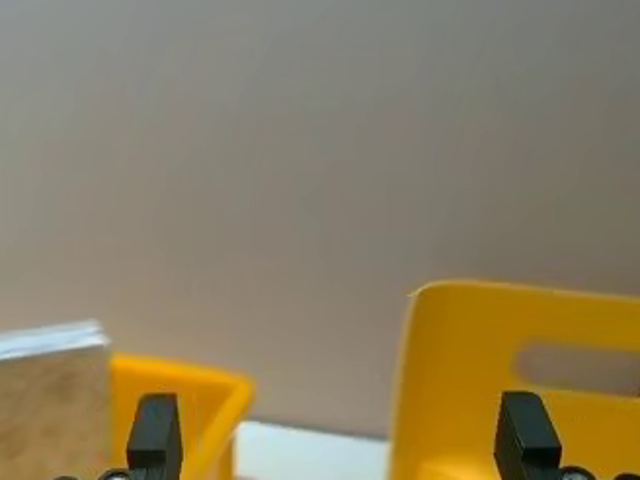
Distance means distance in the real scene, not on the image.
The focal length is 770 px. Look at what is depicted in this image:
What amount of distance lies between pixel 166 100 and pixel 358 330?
0.597ft

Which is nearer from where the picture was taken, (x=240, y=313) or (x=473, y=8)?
(x=473, y=8)

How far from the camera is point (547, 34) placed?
41.4cm

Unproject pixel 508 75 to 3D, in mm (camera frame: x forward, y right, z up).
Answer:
(423, 102, 89)

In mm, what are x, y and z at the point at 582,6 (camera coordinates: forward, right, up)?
(408, 137, 122)

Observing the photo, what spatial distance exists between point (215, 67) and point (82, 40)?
0.084 metres

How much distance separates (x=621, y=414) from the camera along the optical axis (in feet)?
1.409

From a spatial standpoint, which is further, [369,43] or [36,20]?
[36,20]

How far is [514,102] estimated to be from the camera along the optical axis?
1.397 ft

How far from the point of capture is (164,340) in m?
0.503

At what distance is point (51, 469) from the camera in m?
0.354

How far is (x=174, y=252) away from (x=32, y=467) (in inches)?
6.77

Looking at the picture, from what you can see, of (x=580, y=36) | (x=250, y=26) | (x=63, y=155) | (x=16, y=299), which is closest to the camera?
(x=580, y=36)

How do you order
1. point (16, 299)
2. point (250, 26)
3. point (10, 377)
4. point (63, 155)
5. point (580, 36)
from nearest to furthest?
point (10, 377) < point (580, 36) < point (250, 26) < point (63, 155) < point (16, 299)

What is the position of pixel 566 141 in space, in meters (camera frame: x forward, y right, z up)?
(0.427, 0.135, 0.054)

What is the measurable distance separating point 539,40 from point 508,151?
0.200 feet

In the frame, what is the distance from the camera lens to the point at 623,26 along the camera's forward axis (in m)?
0.406

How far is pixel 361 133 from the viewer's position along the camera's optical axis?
1.459 ft

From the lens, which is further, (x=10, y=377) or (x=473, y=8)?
(x=473, y=8)

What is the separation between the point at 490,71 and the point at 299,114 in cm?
10.9

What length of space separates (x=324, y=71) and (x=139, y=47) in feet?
0.366

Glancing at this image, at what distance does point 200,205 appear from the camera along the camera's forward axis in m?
0.473

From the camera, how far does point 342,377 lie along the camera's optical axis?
19.19 inches
